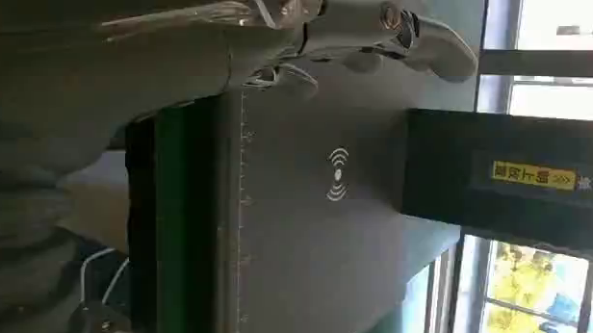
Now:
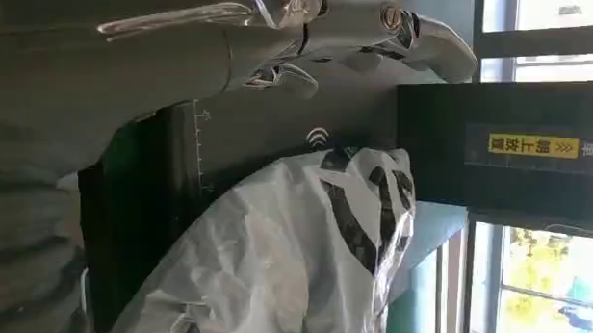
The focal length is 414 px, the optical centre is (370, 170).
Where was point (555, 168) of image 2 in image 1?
[552, 198]
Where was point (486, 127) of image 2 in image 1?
[490, 155]
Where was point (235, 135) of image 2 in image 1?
[269, 155]
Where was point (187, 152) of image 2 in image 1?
[228, 170]
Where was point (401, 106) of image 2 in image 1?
[412, 129]
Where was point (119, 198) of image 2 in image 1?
[164, 209]
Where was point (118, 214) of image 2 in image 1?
[162, 223]
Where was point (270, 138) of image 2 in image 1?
[297, 157]
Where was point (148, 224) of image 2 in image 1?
[187, 233]
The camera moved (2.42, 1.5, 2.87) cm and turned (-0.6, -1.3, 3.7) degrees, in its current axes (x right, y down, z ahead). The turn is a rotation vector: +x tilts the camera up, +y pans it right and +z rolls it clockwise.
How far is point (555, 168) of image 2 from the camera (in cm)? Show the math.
Same point in image 1: (552, 198)
Lens distortion: small
With the camera's turn undone = (552, 198) rotated by (0.6, 1.3, -3.7) degrees = (565, 182)
Disparity in y = 182 - 168 = 14 px
Pixels from centre = 182 - 170 = 12 px
Depth = (focal length * move down - pixels from centre * move ahead) / disparity = (414 * 1.5 - 12 * 2.87) / 14 = (621 - 34.44) / 14 = 586.56 / 14 = 41.9 cm
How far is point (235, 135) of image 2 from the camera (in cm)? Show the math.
Same point in image 1: (269, 155)
Lens distortion: small
With the camera's turn undone = (269, 155) rotated by (0.6, 1.3, -3.7) degrees = (278, 157)
Disparity in x = 278 - 235 = 43 px
Pixels from centre = 278 - 370 = -92 px
Depth = (focal length * move right - pixels from centre * move ahead) / disparity = (414 * 2.42 - (-92) * 2.87) / 43 = (1001.88 - (-264.04)) / 43 = 1265.92 / 43 = 29.4 cm
